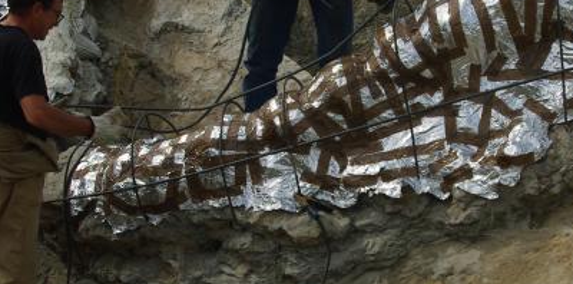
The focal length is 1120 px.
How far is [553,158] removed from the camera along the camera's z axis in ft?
15.4

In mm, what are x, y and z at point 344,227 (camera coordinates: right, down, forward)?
(259, 379, 4993)

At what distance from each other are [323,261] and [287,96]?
795 mm

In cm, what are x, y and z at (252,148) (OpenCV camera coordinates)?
(-15, 3, 525)

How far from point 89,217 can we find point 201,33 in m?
2.31

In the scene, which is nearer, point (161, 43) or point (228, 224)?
point (228, 224)

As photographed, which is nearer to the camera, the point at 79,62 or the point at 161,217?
the point at 161,217

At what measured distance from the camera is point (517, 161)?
184 inches

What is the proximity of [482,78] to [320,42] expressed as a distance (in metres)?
1.56

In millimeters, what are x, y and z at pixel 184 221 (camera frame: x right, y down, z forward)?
(-486, 380, 5412)

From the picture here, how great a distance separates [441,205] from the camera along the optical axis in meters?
4.84

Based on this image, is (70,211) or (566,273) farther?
(70,211)

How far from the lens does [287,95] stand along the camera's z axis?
17.4 ft

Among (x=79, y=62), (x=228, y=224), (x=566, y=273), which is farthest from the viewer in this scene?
(x=79, y=62)

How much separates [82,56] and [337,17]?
1.85m

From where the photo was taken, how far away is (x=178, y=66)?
755 cm

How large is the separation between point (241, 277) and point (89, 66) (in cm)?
240

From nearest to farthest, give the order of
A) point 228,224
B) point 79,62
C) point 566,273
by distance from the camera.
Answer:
point 566,273 < point 228,224 < point 79,62

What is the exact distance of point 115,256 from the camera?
568 centimetres

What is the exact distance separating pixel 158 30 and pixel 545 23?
3.53 meters

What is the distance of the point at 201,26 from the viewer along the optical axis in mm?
7642

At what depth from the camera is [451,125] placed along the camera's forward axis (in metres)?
4.86

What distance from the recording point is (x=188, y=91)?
7.43 m
